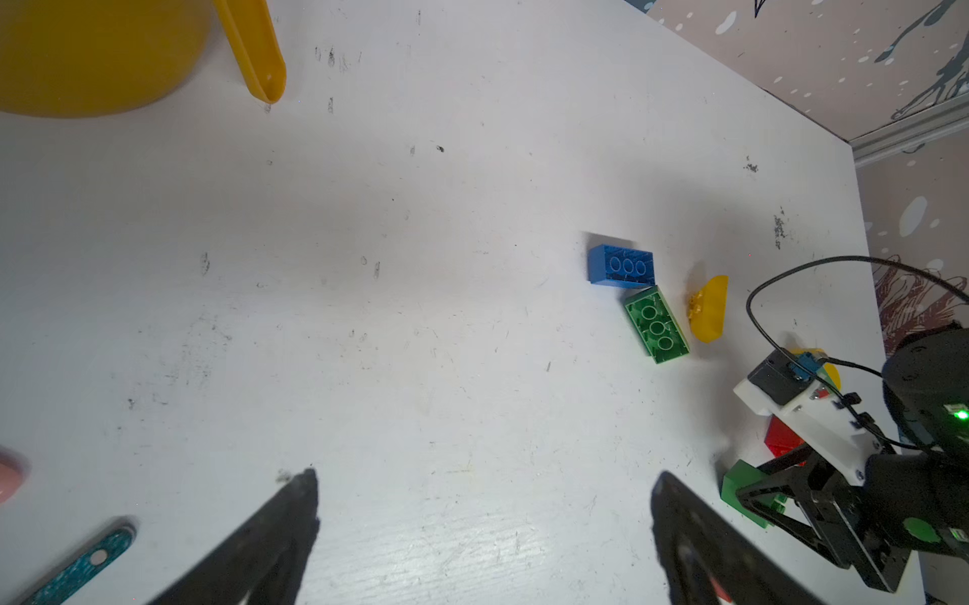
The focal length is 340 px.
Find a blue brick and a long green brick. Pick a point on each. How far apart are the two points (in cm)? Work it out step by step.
Blue brick: at (621, 267), depth ≈ 31.3 cm
Long green brick: at (647, 307), depth ≈ 32.5 cm
Difference in the image plane ≈ 4.6 cm
Depth difference = 32.5 − 31.3 = 1.2 cm
Total distance = √(difference in the image plane² + depth difference²) = √(4.6² + 1.2²) = 4.8 cm
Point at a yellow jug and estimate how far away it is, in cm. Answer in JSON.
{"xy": [92, 57], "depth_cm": 15.6}
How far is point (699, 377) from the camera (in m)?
0.368
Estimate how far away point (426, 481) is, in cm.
23.5
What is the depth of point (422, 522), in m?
0.230
